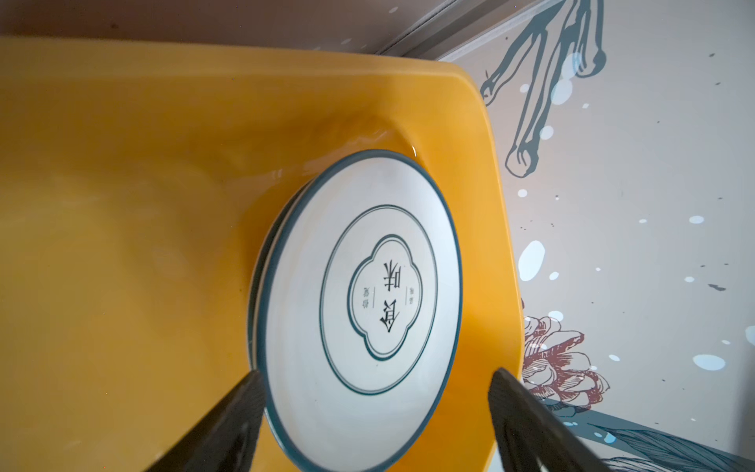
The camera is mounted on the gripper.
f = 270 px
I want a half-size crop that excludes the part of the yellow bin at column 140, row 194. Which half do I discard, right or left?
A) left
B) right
A
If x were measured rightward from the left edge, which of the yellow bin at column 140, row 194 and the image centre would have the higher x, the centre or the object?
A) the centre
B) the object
A
